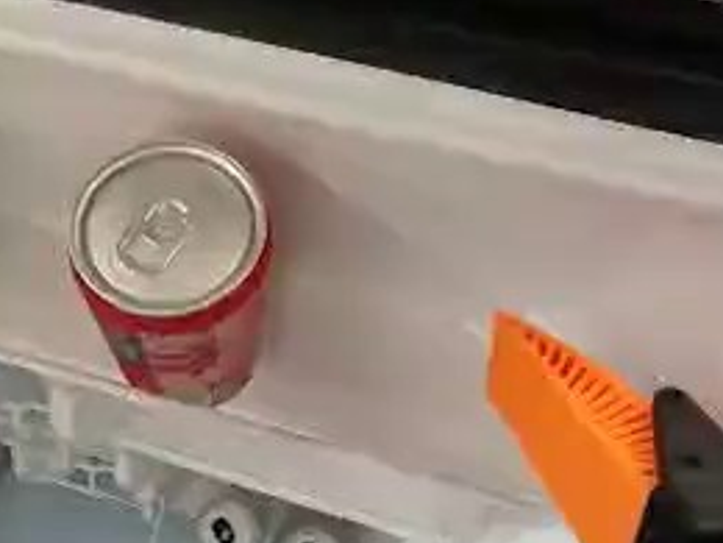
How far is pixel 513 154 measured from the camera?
17.1cm

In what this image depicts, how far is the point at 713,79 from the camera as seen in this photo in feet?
0.50

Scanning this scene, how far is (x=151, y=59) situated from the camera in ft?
0.54

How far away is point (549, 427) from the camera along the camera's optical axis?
167 millimetres

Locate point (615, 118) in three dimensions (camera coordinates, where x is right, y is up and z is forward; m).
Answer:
(0.057, 0.036, 0.162)

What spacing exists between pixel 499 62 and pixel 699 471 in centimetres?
8.9

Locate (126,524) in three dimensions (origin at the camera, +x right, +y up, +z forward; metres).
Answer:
(-0.271, -0.290, 0.769)

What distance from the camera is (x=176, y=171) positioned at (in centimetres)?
19.5

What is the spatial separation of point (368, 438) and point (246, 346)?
0.202ft

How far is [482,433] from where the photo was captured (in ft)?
0.87

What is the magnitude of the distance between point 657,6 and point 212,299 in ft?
0.42

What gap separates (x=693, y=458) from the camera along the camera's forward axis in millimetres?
136

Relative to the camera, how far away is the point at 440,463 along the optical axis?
26.3 centimetres

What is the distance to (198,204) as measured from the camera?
0.635 ft

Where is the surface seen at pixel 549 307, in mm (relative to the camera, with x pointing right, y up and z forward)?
(62, -11, 247)

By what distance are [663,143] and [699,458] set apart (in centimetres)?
6.9
